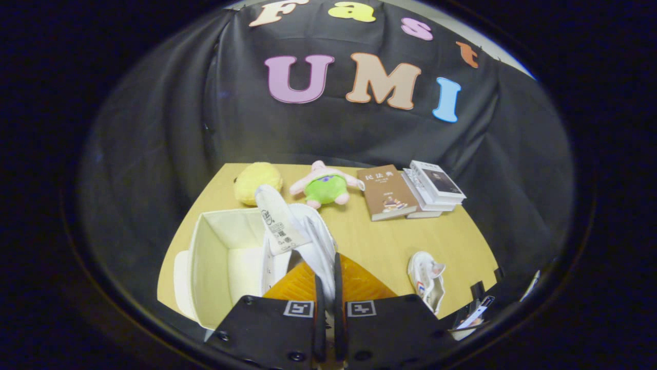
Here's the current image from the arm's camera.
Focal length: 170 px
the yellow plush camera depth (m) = 0.501
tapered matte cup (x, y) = Not in view
